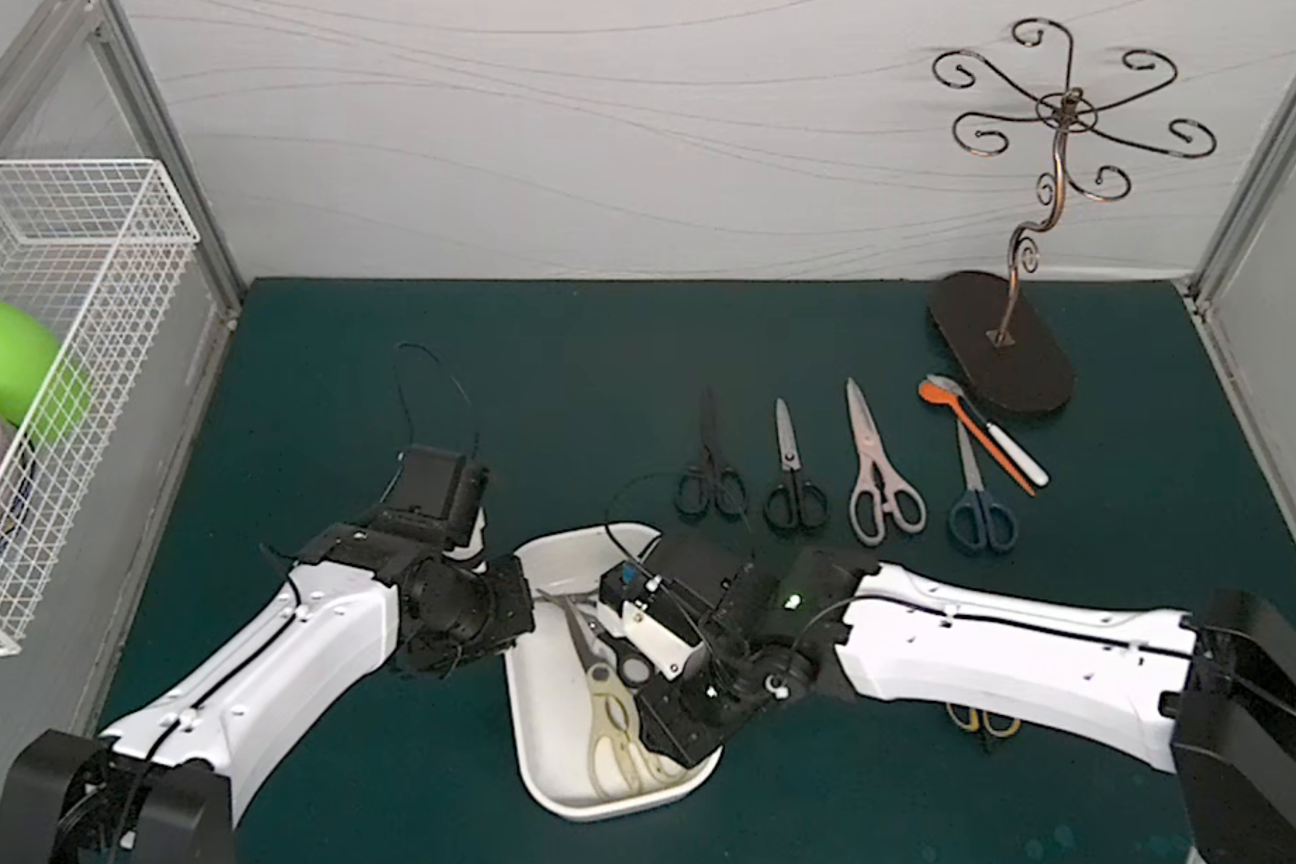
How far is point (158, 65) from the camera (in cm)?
103.1
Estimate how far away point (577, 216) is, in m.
1.202
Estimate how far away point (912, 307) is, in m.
1.238
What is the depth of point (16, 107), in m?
0.823
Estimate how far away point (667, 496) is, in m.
1.058
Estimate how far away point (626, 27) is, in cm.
100.9
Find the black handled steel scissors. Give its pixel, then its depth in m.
(798, 503), 1.038 m
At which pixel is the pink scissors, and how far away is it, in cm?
(884, 498), 104.3 cm
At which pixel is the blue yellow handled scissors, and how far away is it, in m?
(978, 519), 1.026 m
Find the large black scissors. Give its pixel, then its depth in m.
(716, 484), 1.060 m
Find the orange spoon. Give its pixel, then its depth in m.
(929, 391), 1.140 m
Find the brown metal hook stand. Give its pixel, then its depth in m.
(1002, 334), 1.160 m
